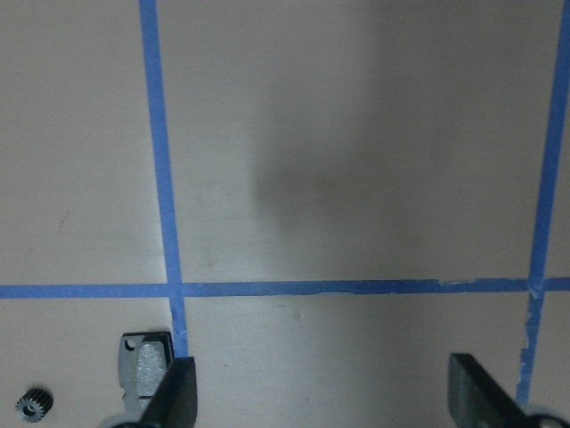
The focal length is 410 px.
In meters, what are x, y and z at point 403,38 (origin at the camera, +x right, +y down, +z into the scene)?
(0.067, -0.102, 0.239)

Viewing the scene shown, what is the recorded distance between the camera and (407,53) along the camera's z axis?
0.240 m

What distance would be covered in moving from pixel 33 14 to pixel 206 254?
6.96 inches

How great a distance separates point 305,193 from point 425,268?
0.093m

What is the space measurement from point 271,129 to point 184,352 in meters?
0.167

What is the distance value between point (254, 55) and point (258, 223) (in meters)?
0.102

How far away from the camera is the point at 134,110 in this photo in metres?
0.254

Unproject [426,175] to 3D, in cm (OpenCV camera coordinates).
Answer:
(8.6, -2.5, 25.7)

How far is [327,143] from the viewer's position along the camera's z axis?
0.835 feet

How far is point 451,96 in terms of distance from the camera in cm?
24.5

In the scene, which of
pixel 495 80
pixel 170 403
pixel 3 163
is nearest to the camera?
pixel 170 403

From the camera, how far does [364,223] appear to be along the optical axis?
266 mm

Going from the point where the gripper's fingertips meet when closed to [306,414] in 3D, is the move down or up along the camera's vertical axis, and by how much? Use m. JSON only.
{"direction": "down", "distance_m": 0.087}

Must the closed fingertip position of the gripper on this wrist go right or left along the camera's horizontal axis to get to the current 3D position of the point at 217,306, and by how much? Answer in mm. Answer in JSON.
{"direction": "left", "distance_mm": 60}

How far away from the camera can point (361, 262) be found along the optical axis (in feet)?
0.893

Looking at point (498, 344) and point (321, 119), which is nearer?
point (321, 119)

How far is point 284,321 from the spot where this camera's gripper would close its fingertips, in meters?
0.126

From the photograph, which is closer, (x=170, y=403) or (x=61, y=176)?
(x=170, y=403)

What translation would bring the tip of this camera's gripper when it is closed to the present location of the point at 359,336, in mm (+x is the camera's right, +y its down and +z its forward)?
(37, 26, 125)

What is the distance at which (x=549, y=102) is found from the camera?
24.4 cm

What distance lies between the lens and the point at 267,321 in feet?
0.934

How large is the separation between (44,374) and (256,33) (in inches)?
11.03

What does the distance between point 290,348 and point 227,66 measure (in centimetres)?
19.0

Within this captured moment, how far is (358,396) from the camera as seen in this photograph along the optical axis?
296mm

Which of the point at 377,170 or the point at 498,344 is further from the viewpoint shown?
the point at 498,344

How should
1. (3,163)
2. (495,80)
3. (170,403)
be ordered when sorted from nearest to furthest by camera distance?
(170,403), (495,80), (3,163)

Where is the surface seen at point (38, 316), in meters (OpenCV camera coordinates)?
(-0.175, 0.071, 0.290)
